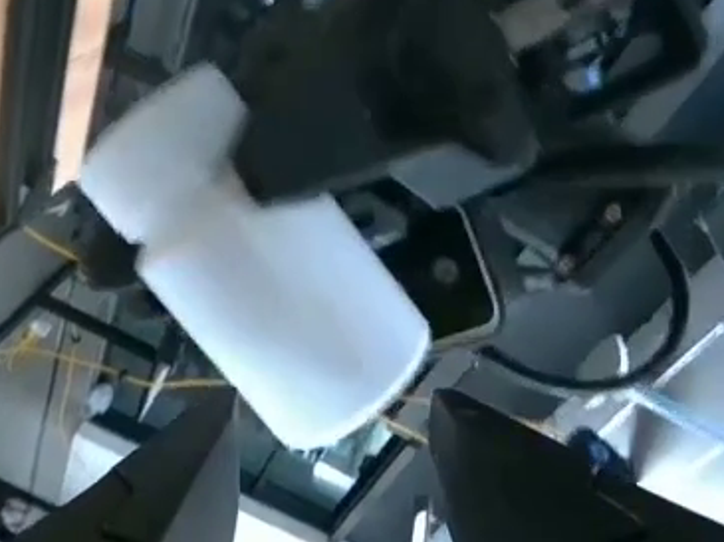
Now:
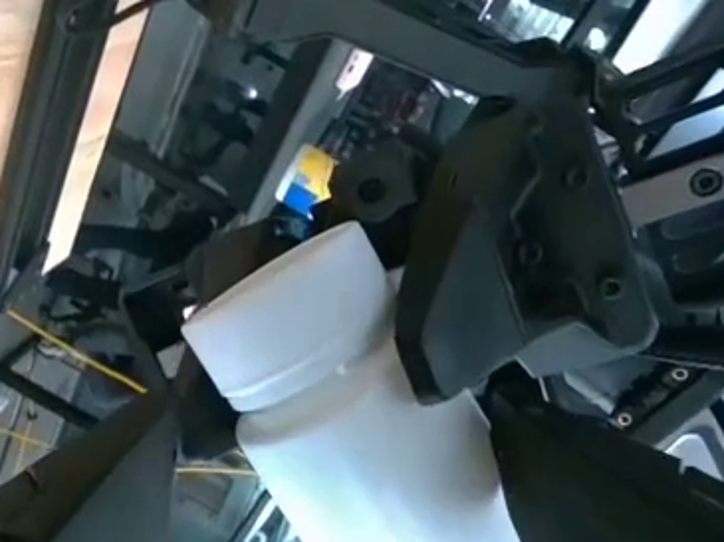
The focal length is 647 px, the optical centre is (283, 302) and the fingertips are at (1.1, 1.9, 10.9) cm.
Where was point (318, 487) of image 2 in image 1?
[202, 297]
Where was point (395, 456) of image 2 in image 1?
[262, 259]
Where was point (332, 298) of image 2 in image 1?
[186, 131]
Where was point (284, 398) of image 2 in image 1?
[161, 226]
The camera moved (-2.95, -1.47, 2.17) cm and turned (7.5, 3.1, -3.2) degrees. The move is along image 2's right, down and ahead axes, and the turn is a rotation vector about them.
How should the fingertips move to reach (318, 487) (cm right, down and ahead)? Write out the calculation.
Same point in image 1: (202, 297)
Lens distortion: small
Without the rotation = (202, 297) rotated by (-7.5, -3.1, 3.2) degrees = (163, 377)
Parallax in x = 163 - 318 = -155 px
Pixels from centre = 163 - 283 = -120 px
Depth = (focal length * move right - pixels from centre * move ahead) / parallax = (647 * (-2.95) - (-120) * 2.17) / (-155) = (-1908.65 - (-260.4)) / (-155) = -1648.25 / (-155) = 10.6 cm
Right of the camera = (x - centre x) * depth / focal length = (318 - 283) * 10.6 / 647 = 0.6 cm
Down from the camera = (y - centre y) * depth / focal length = (487 - 302) * 10.6 / 647 = 3.0 cm
From the fingertips = (right, down, depth) - fingertips = (0.6, 3.0, 10.6) - (1.1, 1.9, 10.9) = (-0.5, 1.1, -0.3) cm
If I closed now, would that point be between the fingertips? yes
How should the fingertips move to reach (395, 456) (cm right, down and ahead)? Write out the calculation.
Same point in image 1: (262, 259)
Lens distortion: small
Without the rotation = (262, 259) rotated by (-7.5, -3.1, 3.2) degrees = (227, 342)
Parallax in x = 227 - 395 = -168 px
Pixels from centre = 227 - 283 = -56 px
Depth = (focal length * move right - pixels from centre * move ahead) / parallax = (647 * (-2.95) - (-56) * 2.17) / (-168) = (-1908.65 - (-121.52)) / (-168) = -1787.13 / (-168) = 10.6 cm
Right of the camera = (x - centre x) * depth / focal length = (395 - 283) * 10.6 / 647 = 1.8 cm
Down from the camera = (y - centre y) * depth / focal length = (456 - 302) * 10.6 / 647 = 2.5 cm
From the fingertips = (right, down, depth) - fingertips = (1.8, 2.5, 10.6) - (1.1, 1.9, 10.9) = (0.7, 0.6, -0.3) cm
If I closed now, would that point be between the fingertips? yes
